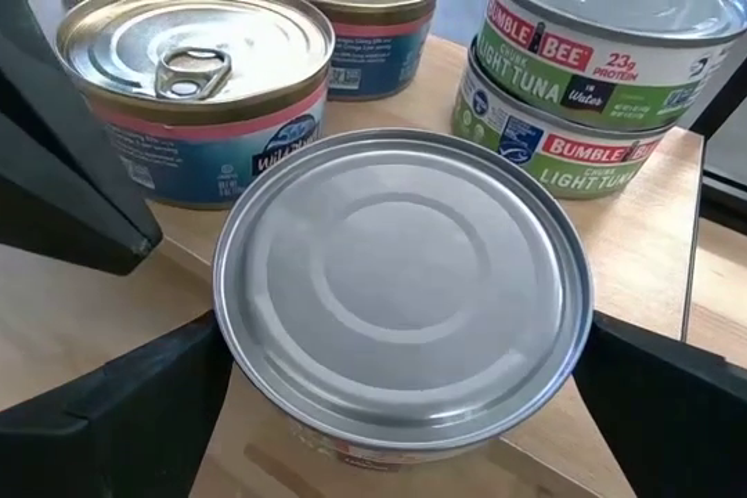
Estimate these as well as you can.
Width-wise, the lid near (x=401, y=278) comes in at 8 cm.
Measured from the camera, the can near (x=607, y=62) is 13 cm away.
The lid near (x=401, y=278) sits 10 cm from the camera.
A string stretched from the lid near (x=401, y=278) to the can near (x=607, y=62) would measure 9 cm.
